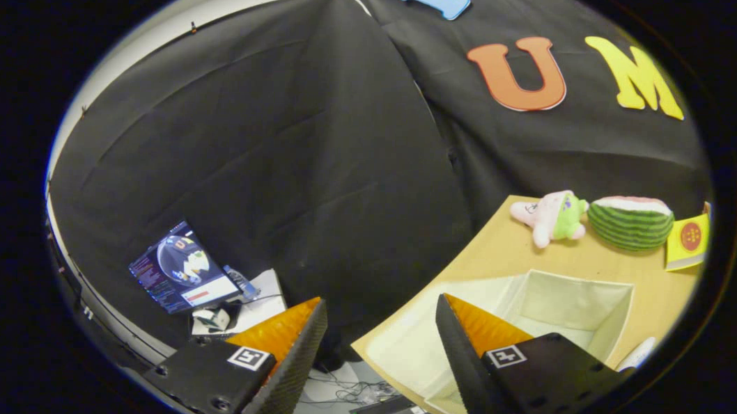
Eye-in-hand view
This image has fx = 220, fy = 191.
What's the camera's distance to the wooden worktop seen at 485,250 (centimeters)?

56.1

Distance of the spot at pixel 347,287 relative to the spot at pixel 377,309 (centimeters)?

24.4

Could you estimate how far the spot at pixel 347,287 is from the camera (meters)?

0.904

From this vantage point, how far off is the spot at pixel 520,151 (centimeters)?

63.9

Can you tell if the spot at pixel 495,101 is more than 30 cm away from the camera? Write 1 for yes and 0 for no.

1

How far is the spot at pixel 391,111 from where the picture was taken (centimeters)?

73.5

